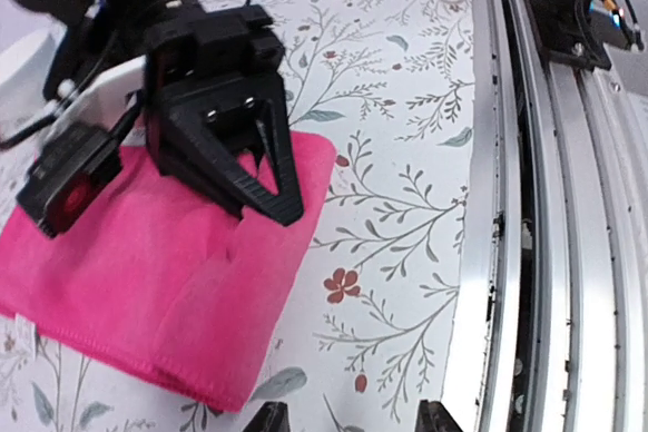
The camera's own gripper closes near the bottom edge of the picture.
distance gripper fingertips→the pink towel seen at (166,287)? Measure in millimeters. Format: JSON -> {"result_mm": 118}
